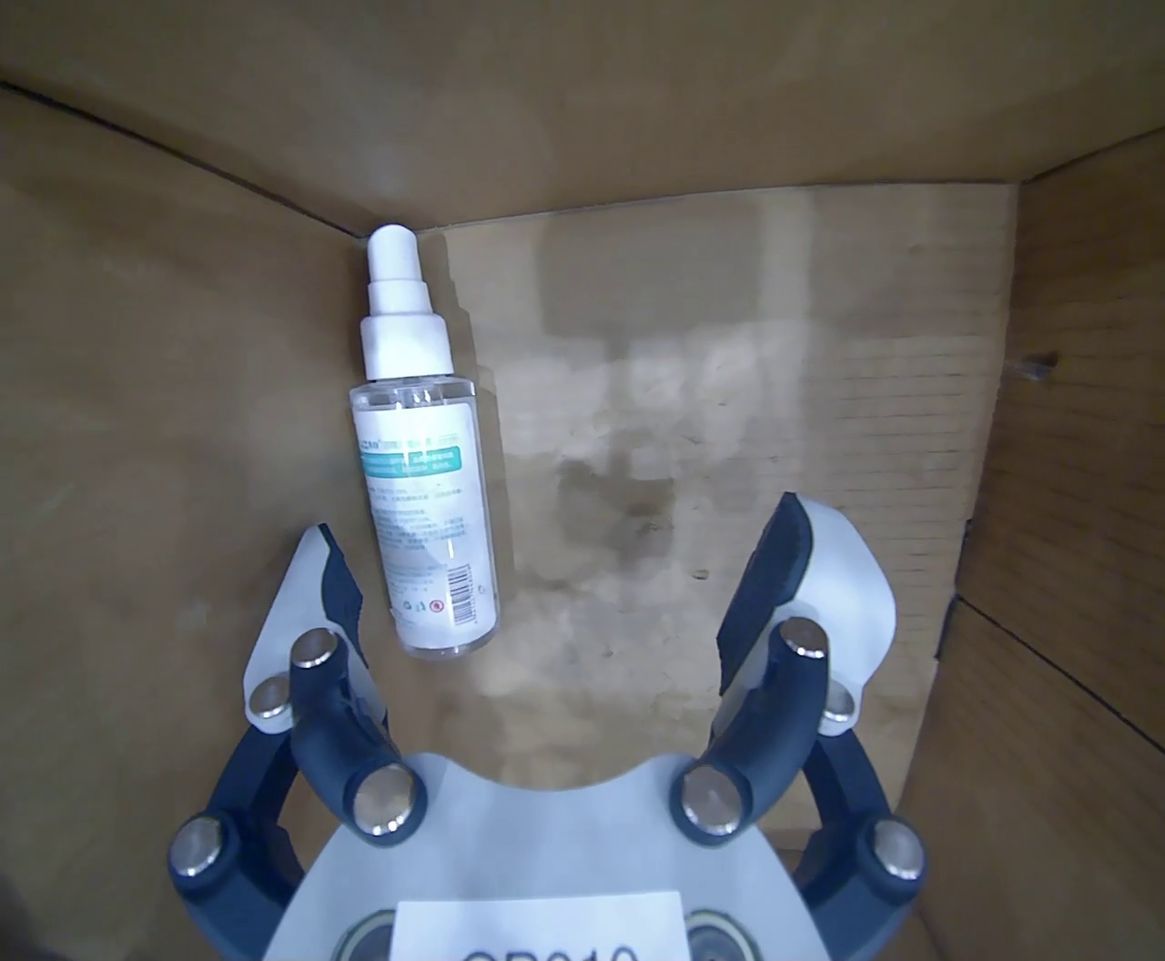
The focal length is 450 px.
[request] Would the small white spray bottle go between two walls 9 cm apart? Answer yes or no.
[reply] yes
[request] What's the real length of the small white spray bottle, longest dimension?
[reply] 15.0 cm
